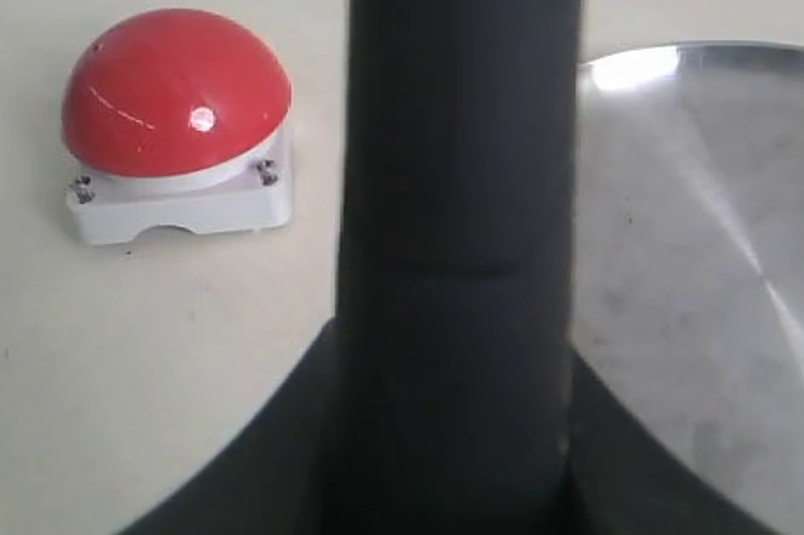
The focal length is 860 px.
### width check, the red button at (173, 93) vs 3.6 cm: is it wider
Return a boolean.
true

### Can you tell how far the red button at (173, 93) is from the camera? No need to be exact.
Roughly 32 cm.

